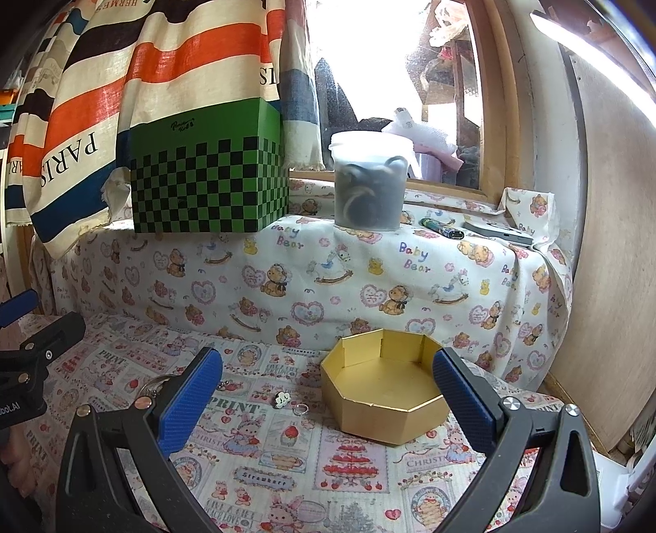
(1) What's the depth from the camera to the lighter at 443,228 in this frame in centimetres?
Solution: 26.7 cm
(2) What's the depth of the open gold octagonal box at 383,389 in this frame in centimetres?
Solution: 22.6 cm
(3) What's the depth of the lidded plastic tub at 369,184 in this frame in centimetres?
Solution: 24.2 cm
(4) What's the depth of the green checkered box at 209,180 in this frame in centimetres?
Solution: 21.3 cm
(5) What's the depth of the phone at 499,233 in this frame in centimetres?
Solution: 26.4 cm
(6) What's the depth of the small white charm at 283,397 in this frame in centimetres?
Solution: 20.7 cm
